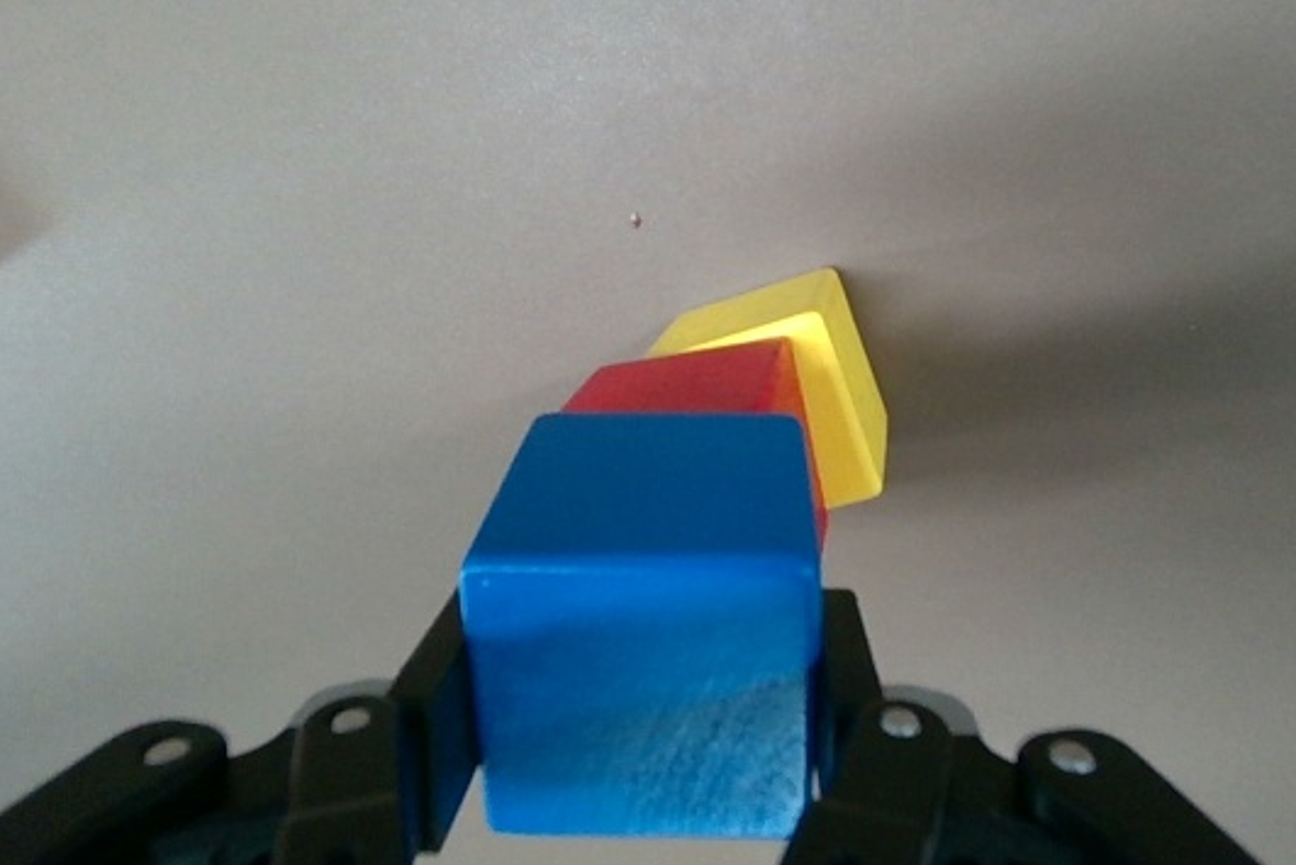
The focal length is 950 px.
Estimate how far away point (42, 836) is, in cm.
9.5
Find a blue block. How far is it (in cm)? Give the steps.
Pixel: (641, 624)
Endpoints: (461, 623), (819, 628)
Apparent span = sqrt((819 - 461)^2 + (628 - 623)^2) = 358 px
True span: about 5.1 cm
Depth = focal length * true span / apparent span = 950 * 5.1 / 358 = 13.5 cm
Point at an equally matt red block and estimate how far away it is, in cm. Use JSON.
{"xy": [702, 381], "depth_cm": 19.9}
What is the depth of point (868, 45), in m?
0.25
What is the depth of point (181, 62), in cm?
28.6
